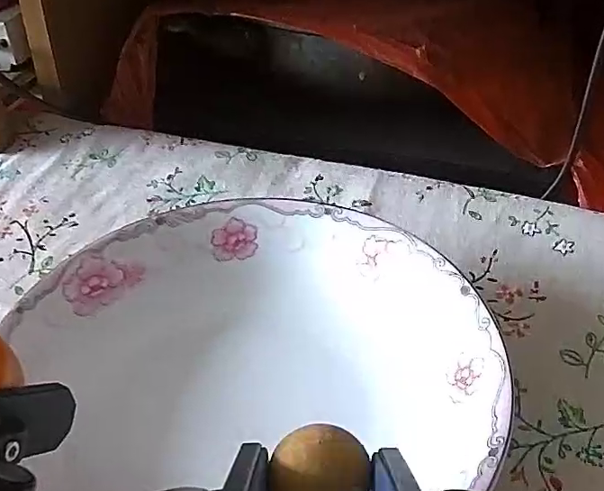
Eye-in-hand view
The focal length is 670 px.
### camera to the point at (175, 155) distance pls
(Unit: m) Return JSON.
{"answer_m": 0.373}

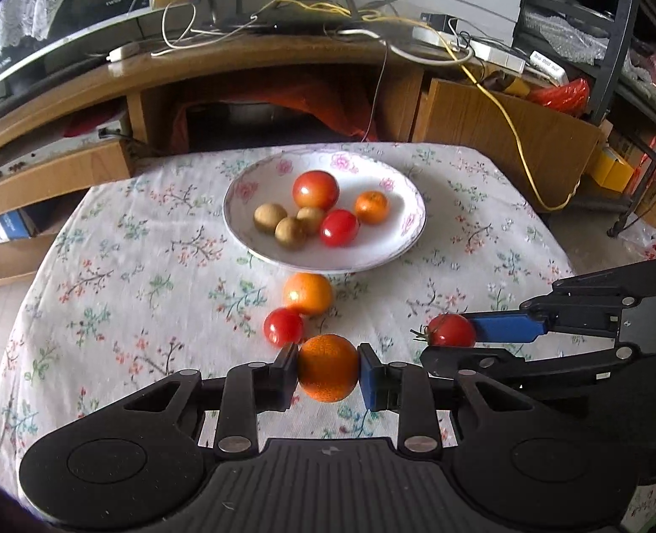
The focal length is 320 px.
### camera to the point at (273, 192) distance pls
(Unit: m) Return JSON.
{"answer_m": 0.312}

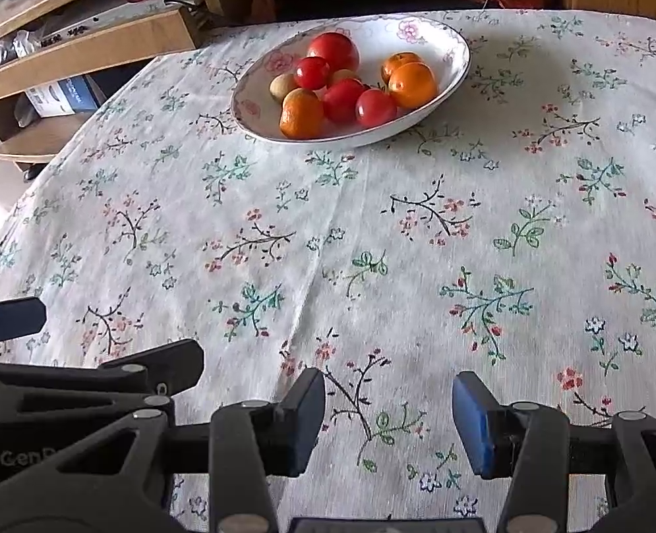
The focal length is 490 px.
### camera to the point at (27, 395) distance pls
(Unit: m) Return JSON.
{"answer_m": 0.110}

